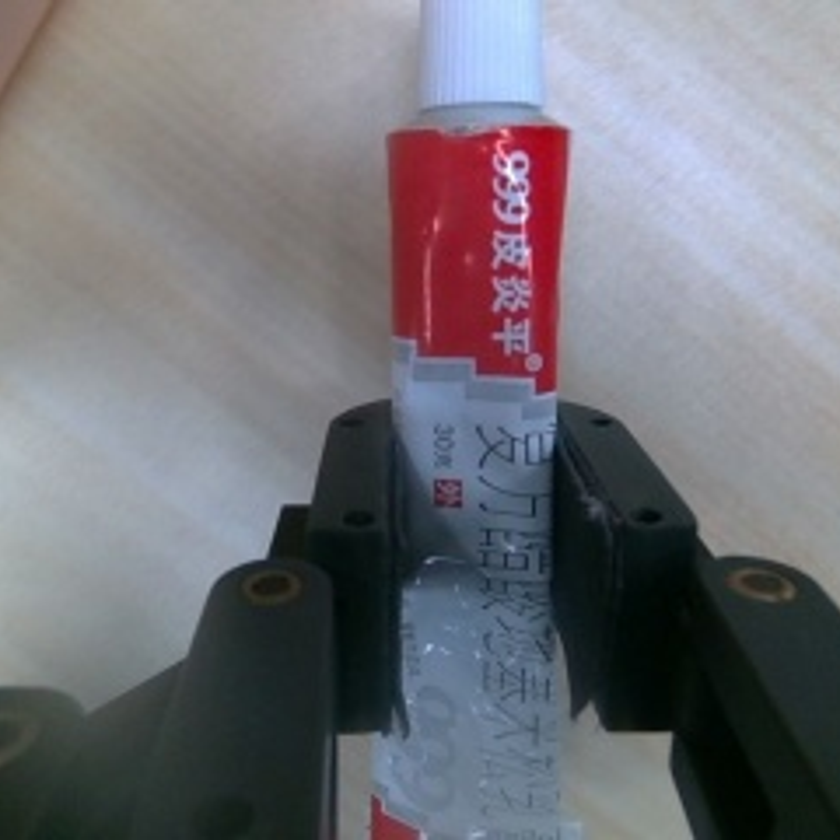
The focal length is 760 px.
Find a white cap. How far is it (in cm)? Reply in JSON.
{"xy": [484, 54], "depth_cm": 8.0}
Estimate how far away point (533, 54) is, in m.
0.082
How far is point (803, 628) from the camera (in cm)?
6.4
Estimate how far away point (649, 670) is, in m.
0.077
